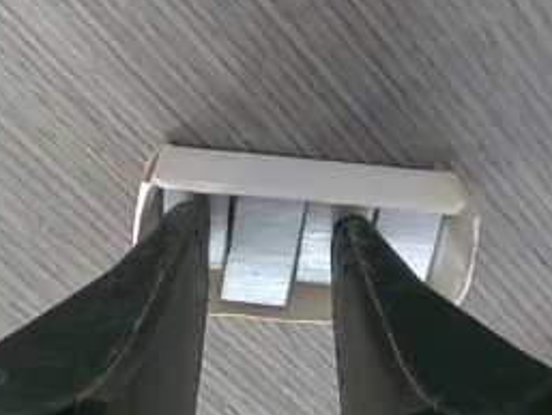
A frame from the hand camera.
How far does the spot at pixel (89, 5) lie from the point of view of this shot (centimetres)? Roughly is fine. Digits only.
14
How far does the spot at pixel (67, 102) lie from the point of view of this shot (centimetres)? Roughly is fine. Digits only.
15
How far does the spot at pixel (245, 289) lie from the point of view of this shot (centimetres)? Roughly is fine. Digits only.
17
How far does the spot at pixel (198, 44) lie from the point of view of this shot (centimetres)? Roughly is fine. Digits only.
14
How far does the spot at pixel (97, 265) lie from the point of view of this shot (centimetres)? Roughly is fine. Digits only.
17
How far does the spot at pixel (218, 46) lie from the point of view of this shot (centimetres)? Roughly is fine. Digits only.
14
